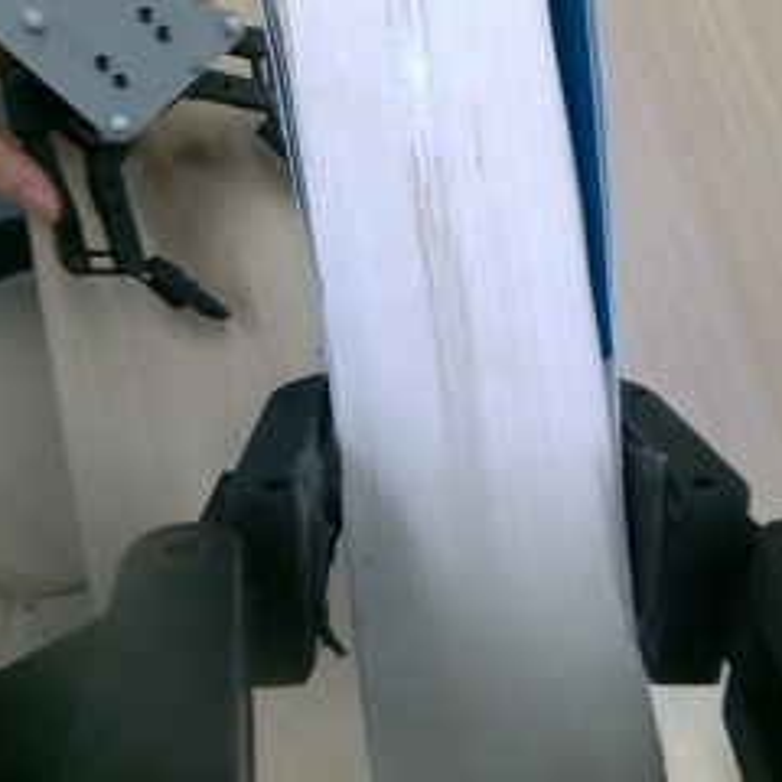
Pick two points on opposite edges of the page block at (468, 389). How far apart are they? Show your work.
Real size ≈ 3.4 cm
Edges: (337, 408), (604, 371)
Apparent size = √((604 − 337)² + (408 − 371)²) = 270 px
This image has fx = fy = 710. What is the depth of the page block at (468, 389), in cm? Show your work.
Depth = focal length × real size ÷ apparent size = 710 × 3.4 ÷ 270 = 8.9 cm
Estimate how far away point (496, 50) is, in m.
0.090
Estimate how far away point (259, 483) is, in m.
0.076
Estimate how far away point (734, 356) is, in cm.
32.7
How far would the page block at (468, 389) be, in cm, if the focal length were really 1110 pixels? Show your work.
Depth = focal length × real size ÷ apparent size = 1110 × 3.4 ÷ 270 = 14.0 cm
